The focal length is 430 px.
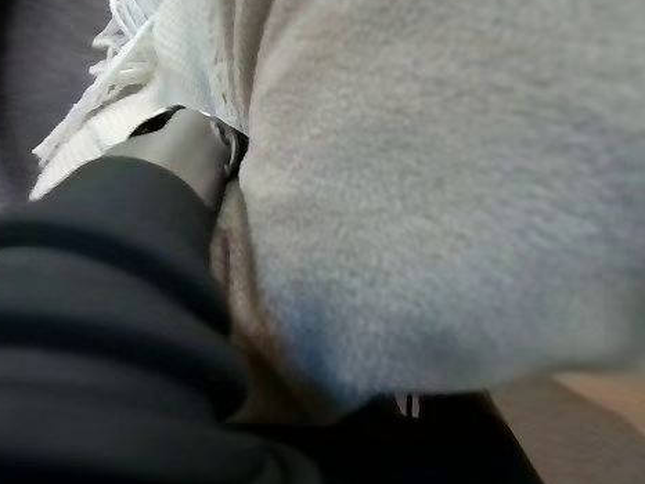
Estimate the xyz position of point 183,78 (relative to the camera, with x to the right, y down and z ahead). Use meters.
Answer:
(-0.035, -0.042, 0.105)

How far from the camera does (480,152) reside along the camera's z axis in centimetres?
6.4

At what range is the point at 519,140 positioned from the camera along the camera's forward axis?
0.061 m

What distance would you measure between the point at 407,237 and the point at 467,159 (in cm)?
1.5

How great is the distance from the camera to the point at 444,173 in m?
0.066

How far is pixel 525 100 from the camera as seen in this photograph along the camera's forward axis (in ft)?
0.197

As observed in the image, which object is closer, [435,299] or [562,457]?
[435,299]

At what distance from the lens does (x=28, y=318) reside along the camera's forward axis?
0.047 metres

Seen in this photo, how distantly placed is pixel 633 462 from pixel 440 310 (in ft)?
1.603

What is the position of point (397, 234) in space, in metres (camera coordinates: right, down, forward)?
(0.012, -0.001, 0.069)

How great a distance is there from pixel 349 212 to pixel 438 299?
0.019 m

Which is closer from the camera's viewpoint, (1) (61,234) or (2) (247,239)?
(1) (61,234)

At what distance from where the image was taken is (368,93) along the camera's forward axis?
0.069 m

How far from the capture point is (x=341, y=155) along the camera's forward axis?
7.2cm

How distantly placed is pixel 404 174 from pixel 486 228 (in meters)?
0.014

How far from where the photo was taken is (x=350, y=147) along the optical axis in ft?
0.235

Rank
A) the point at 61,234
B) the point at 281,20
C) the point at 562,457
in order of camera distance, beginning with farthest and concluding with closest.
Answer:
the point at 562,457 → the point at 281,20 → the point at 61,234
